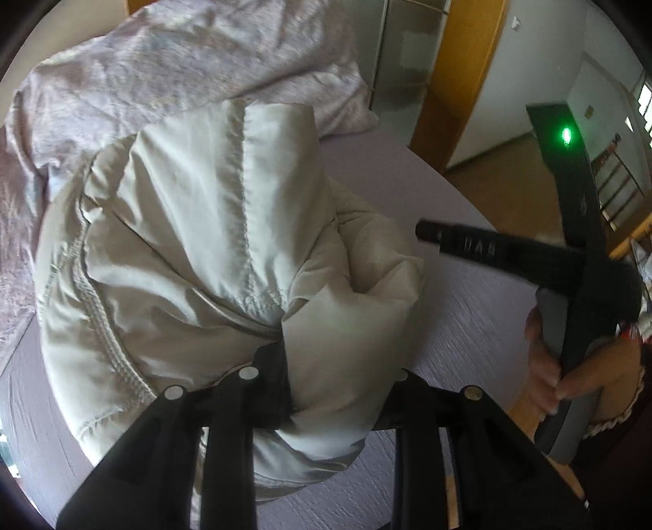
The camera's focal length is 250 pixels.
Looking through the camera, the spot at pixel (376, 346) is about 8cm away.
The spot at pixel (376, 346) and the spot at pixel (297, 97) are 38cm apart.
The spot at pixel (523, 144) has a depth from the camera of 202cm.
From where the picture was taken, the spot at pixel (454, 93) is about 96cm away.
The distance from the camera to the spot at pixel (348, 340) is 8cm.
The distance between the lens and the spot at pixel (425, 258) is 29cm.
In the comparison between the spot at pixel (297, 97) and the spot at pixel (464, 149), the closer to the camera is the spot at pixel (297, 97).
